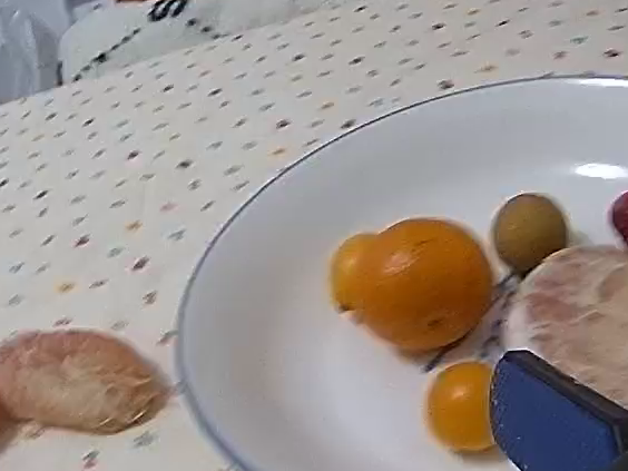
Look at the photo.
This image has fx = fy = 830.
need width of the orange at [428, 276]
Report lengths in cm.
=> ~4.1 cm
what's the real distance the plate at [292, 386] to the orange at [428, 276]
Report lengths in cm.
=> ~5.5 cm
